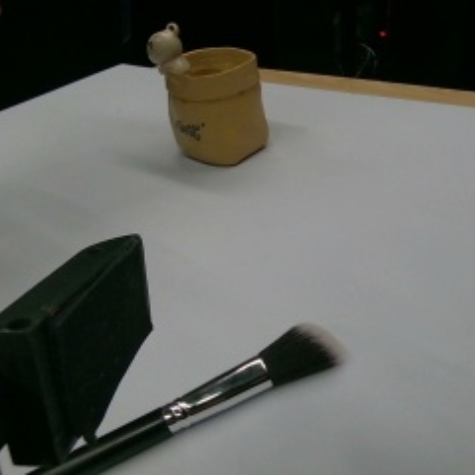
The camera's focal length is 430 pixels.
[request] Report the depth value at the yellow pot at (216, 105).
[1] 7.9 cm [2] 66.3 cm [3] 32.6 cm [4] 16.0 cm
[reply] 3
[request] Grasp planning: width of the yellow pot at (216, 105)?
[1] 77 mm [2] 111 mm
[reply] 1
